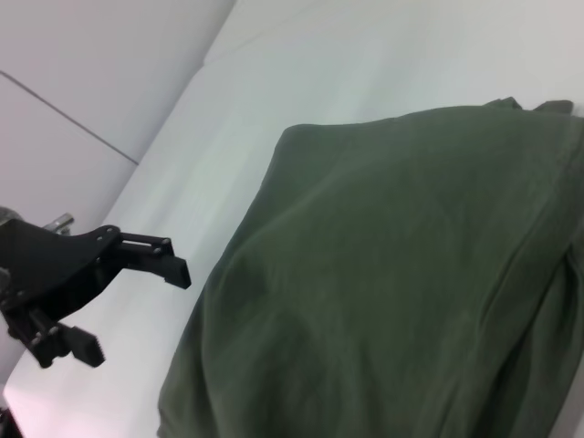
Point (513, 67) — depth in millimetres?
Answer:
352
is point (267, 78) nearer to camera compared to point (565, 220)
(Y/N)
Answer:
N
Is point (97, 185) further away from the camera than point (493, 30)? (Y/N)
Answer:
Y
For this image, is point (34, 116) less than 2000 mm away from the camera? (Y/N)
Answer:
Y
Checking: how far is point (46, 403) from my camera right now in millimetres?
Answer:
647
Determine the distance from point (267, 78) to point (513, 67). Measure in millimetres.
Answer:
382
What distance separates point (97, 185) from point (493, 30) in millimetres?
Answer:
715
